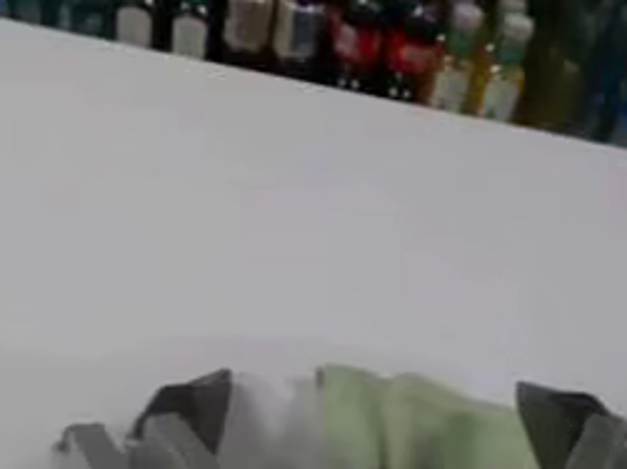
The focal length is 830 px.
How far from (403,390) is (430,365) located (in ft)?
0.055

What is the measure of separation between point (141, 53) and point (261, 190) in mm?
101

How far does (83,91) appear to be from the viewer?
342mm

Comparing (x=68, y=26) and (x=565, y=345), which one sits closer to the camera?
(x=565, y=345)

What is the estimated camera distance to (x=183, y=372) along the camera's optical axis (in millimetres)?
248

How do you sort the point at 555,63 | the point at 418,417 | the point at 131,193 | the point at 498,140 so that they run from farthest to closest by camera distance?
the point at 555,63 > the point at 498,140 > the point at 131,193 > the point at 418,417

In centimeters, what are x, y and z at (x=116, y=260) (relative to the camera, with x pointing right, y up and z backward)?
(-6.6, -0.9, -27.6)

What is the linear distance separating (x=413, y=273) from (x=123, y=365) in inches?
4.28

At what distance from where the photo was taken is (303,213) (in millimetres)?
313

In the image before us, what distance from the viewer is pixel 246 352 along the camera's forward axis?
0.844 ft

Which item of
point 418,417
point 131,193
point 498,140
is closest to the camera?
point 418,417

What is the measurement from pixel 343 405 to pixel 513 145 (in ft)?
0.583

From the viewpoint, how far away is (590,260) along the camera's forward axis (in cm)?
32.2

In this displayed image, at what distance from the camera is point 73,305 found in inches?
10.20

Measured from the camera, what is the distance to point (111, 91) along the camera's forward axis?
0.346 meters

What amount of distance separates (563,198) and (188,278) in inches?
6.64

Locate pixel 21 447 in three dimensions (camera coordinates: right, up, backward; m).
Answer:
(-0.077, -0.056, -0.221)

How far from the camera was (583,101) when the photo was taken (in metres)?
1.034

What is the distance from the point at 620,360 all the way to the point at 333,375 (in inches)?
4.09

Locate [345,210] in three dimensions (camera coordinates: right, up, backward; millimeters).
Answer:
(13, 9, -319)

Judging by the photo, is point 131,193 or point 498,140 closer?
point 131,193

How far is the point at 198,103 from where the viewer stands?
13.86 inches

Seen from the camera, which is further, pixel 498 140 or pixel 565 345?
pixel 498 140
